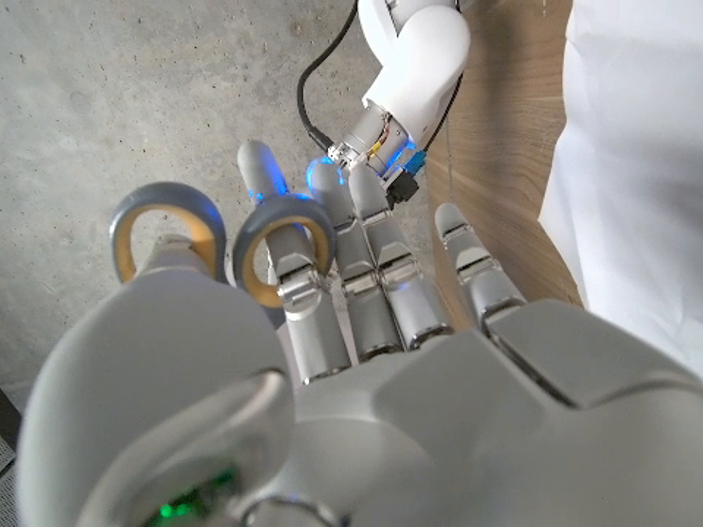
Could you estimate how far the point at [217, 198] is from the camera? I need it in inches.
The point at [217, 198] sits 34.5 in from the camera.

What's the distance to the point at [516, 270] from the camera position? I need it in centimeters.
The depth of the point at [516, 270] is 42.6 cm.

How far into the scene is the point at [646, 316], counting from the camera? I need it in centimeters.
From the viewpoint of this photo, the point at [646, 316] is 23.0 cm away.

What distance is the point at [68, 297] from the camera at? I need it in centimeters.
The point at [68, 297] has a depth from the camera of 97.5 cm.

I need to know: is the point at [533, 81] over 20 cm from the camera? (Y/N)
Y.

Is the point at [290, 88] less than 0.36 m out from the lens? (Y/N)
N.

